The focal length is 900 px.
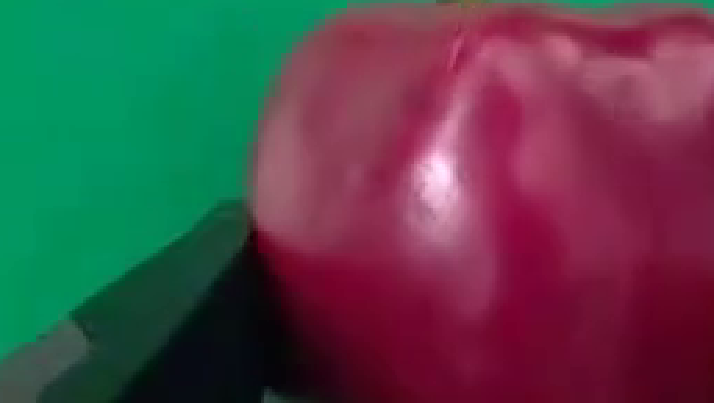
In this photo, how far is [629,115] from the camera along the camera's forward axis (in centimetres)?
8.0

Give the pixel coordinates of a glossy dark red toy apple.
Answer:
[537,279]

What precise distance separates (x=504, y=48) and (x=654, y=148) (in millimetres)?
16

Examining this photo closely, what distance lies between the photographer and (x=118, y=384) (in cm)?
6.8

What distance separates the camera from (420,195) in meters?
0.081

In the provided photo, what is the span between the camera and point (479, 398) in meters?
0.081

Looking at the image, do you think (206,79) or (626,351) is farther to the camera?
(206,79)

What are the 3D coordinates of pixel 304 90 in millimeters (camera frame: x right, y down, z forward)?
(-5, -12, 94)

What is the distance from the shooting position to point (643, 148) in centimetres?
8.0

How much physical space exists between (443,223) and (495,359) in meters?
0.013

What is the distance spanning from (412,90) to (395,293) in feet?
0.061

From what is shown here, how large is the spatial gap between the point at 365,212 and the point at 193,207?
0.075 metres

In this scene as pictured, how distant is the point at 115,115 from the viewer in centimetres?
15.2

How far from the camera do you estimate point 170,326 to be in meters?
0.077

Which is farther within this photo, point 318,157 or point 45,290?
point 45,290

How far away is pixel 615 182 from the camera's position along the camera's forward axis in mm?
79

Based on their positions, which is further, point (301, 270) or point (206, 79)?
point (206, 79)

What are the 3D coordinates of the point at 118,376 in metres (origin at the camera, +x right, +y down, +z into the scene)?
(-0.017, 0.012, 0.069)
